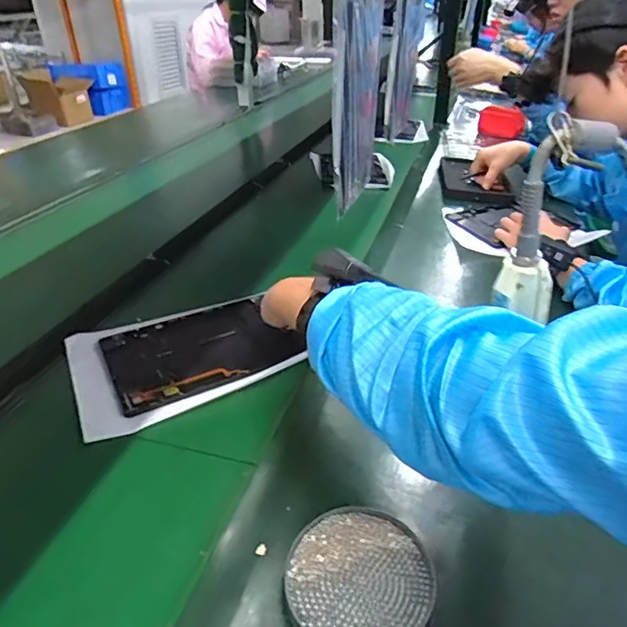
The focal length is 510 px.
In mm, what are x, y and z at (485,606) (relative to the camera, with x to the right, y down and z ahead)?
(138, 234, 399)

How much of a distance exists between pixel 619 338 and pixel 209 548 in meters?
0.36

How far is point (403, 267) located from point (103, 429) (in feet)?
1.69

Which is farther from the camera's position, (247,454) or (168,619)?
(247,454)

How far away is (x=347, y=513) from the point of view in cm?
44.2

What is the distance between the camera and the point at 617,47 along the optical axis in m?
0.77

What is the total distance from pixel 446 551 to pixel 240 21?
1.86 m

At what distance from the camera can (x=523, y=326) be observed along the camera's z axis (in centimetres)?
32.4

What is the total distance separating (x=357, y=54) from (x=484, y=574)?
54.0 cm

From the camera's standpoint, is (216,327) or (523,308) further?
(216,327)

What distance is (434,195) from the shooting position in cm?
113.8

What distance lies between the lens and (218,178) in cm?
184.3

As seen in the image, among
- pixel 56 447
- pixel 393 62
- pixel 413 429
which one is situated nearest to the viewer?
pixel 413 429

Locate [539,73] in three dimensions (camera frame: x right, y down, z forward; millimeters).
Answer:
(402, -427, 860)

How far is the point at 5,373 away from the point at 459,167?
104.6 centimetres

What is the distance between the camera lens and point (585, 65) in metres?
0.81

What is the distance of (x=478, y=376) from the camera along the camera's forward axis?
289mm

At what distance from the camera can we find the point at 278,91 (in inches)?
102.27

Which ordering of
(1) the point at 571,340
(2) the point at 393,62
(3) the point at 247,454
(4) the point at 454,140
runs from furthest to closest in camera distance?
(4) the point at 454,140
(2) the point at 393,62
(3) the point at 247,454
(1) the point at 571,340

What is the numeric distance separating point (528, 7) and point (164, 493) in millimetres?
2713

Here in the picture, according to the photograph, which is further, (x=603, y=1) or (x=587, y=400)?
(x=603, y=1)

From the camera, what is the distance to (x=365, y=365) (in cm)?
36.1

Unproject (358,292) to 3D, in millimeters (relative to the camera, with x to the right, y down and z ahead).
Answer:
(37, -17, 412)
